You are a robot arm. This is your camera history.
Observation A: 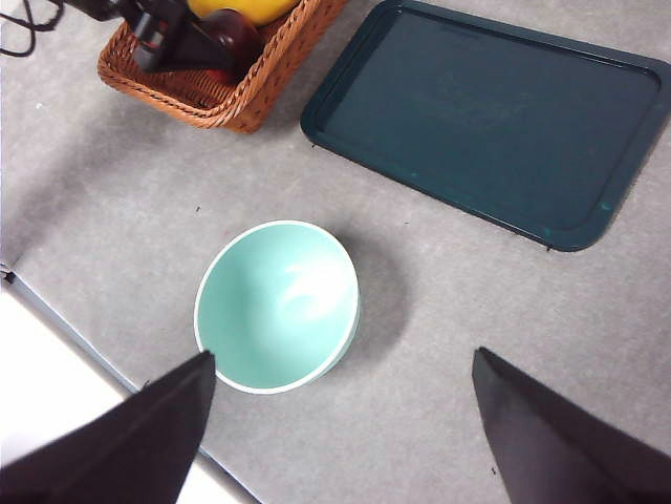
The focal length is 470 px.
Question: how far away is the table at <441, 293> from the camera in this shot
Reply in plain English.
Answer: Roughly 34.2 cm from the viewpoint.

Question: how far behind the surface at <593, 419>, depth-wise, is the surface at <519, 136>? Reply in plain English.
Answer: About 27.9 cm.

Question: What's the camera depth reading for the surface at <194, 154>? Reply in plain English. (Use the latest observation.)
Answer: 46.5 cm.

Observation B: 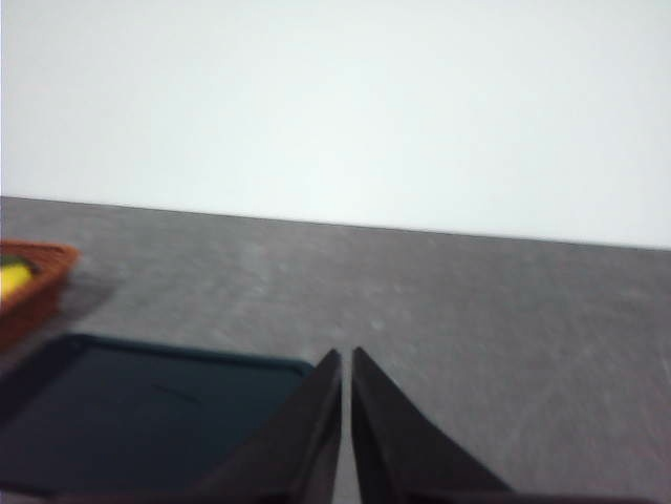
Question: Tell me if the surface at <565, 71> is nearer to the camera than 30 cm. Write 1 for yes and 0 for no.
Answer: 0

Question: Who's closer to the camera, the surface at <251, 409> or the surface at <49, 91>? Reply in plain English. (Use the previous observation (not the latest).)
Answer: The surface at <251, 409>.

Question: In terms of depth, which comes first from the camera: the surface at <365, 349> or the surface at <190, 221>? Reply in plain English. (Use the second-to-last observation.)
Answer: The closer one is the surface at <365, 349>.

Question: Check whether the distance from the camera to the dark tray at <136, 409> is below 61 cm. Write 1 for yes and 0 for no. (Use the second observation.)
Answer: 1

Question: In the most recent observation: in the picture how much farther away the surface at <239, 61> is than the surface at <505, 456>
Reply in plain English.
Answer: by 31.7 cm

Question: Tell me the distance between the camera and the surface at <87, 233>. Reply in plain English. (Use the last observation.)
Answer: 70.6 cm, roughly.

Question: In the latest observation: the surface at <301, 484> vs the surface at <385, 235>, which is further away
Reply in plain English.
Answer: The surface at <385, 235> is deeper.

